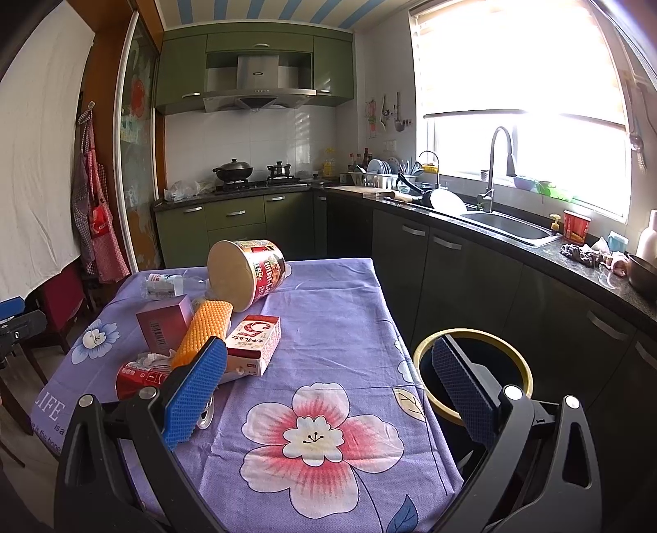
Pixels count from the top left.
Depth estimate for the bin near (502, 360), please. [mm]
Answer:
Around 390 millimetres.
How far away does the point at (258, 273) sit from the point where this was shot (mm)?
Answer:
422 millimetres.
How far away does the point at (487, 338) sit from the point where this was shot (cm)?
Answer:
Depth: 42.5 centimetres.
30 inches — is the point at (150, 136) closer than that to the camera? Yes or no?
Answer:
no
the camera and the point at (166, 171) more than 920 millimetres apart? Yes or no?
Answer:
yes
